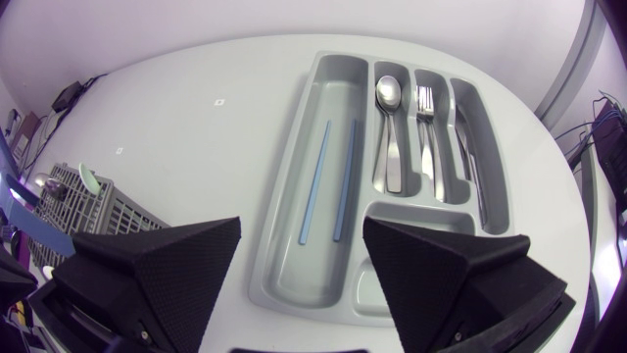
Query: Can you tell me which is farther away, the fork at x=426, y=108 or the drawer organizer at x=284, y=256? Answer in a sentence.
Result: Comparing the fork at x=426, y=108 with the drawer organizer at x=284, y=256, the object at greater depth is the fork.
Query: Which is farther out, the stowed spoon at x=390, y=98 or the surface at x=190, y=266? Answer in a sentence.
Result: Comparing the stowed spoon at x=390, y=98 with the surface at x=190, y=266, the object at greater depth is the stowed spoon at x=390, y=98.
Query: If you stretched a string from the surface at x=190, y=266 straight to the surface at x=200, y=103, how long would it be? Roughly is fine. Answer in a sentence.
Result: The distance of the surface at x=190, y=266 from the surface at x=200, y=103 is about 379 millimeters.
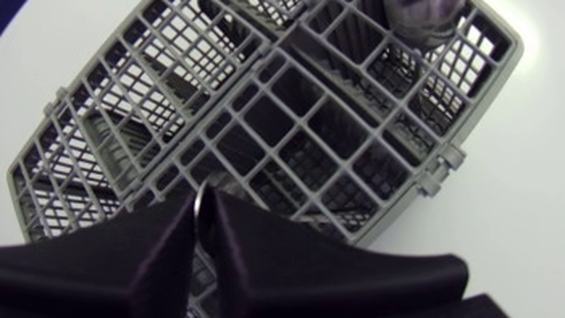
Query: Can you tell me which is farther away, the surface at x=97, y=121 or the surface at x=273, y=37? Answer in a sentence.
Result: Comparing the surface at x=97, y=121 with the surface at x=273, y=37, the object at greater depth is the surface at x=97, y=121.
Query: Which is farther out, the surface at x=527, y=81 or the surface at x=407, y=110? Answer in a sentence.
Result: Comparing the surface at x=527, y=81 with the surface at x=407, y=110, the object at greater depth is the surface at x=527, y=81.
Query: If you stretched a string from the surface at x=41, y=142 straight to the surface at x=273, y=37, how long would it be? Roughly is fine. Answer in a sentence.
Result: The distance of the surface at x=41, y=142 from the surface at x=273, y=37 is about 131 millimeters.
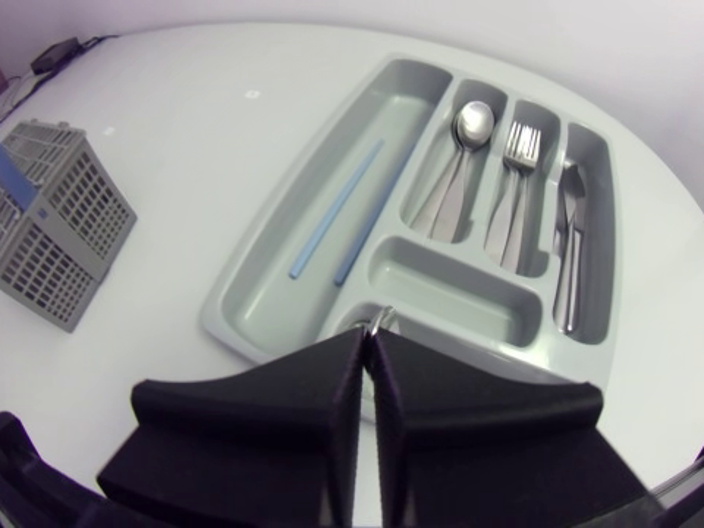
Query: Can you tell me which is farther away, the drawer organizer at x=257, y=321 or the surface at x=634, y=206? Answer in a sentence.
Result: Comparing the drawer organizer at x=257, y=321 with the surface at x=634, y=206, the object at greater depth is the surface at x=634, y=206.
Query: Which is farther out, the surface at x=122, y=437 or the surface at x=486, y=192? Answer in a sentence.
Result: Comparing the surface at x=122, y=437 with the surface at x=486, y=192, the object at greater depth is the surface at x=486, y=192.
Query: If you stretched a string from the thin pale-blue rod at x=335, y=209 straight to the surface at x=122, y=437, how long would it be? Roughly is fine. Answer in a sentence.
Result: The distance of the thin pale-blue rod at x=335, y=209 from the surface at x=122, y=437 is about 274 millimeters.
